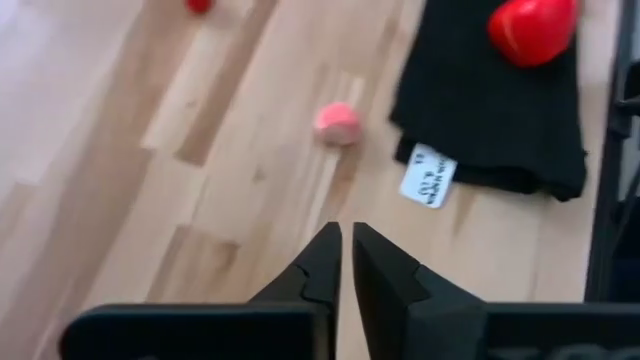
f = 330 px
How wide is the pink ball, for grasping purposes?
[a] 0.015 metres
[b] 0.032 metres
b
